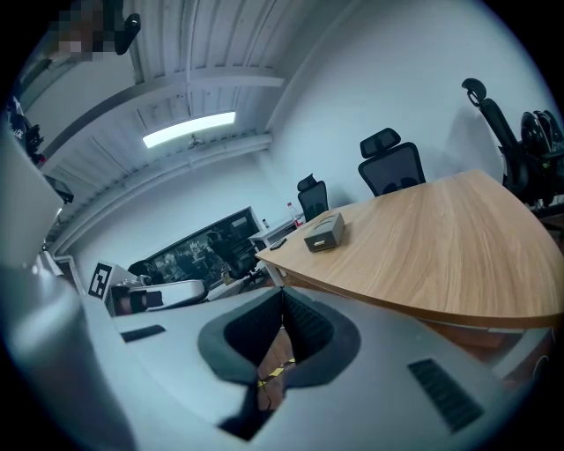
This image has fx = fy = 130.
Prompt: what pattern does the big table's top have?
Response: wood grain

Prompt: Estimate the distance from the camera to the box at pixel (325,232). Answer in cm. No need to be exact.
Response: 46

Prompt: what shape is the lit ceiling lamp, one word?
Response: rectangular

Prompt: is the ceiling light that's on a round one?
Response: no, it's a long straight strip

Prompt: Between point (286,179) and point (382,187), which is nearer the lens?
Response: point (382,187)

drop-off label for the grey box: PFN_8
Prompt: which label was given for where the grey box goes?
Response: The grey box goes to PFN_8.

